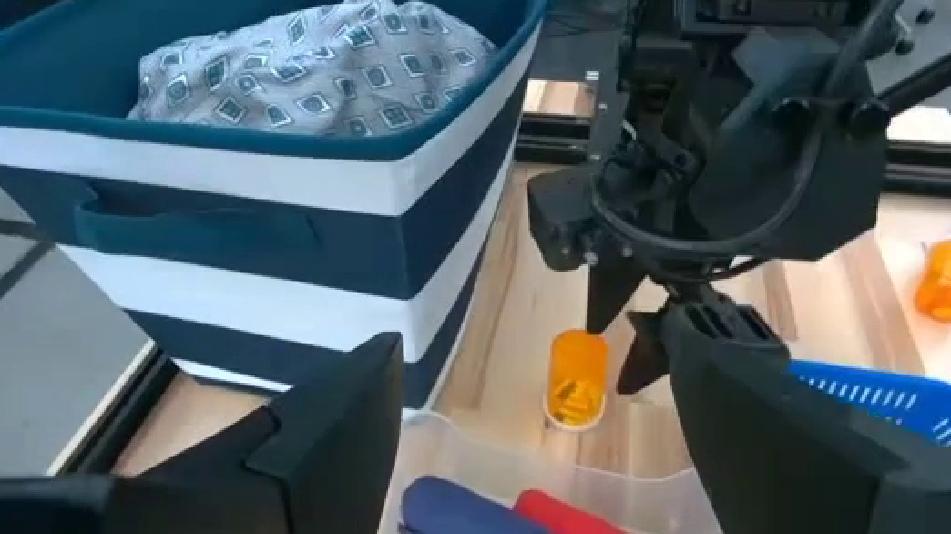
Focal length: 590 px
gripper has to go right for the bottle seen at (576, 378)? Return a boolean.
True
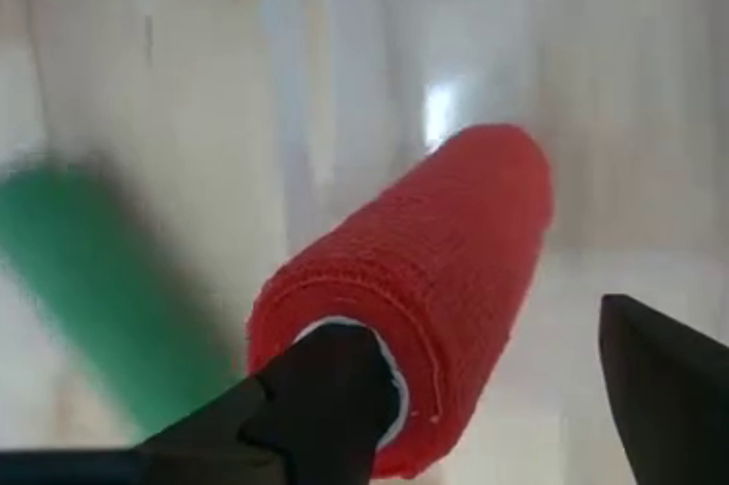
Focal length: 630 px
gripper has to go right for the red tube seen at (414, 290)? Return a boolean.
False
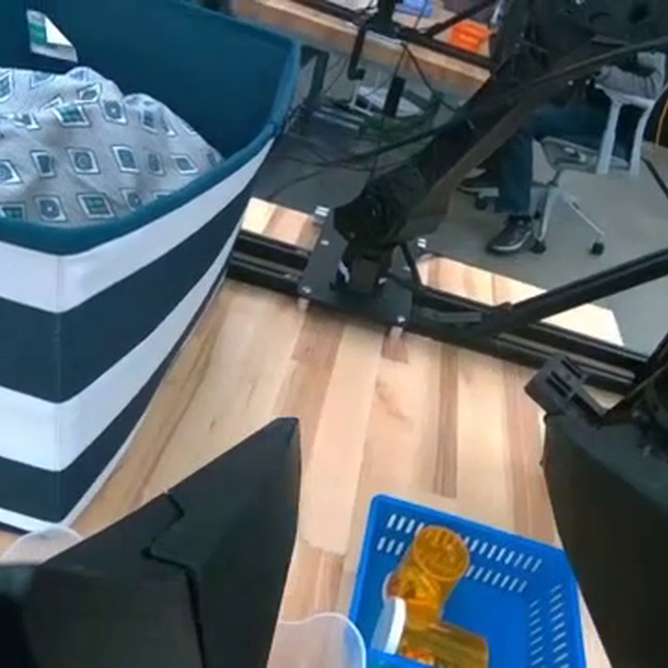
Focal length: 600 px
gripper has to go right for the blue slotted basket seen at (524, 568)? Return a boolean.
True
